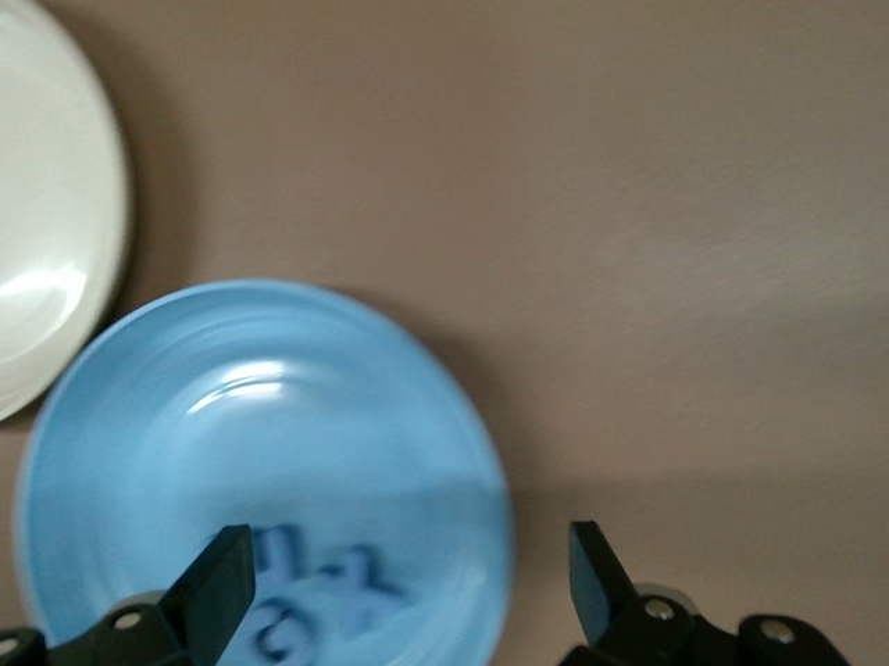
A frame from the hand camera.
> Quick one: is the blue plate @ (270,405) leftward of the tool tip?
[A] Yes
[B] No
A
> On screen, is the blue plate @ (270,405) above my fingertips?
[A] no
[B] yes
B
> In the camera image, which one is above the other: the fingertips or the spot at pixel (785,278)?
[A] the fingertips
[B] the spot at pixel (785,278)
B
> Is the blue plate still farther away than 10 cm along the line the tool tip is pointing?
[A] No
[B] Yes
A
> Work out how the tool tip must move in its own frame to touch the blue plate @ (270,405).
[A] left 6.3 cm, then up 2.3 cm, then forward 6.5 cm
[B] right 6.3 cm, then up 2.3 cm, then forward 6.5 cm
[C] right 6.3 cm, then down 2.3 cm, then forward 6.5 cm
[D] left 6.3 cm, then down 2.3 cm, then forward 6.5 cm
A
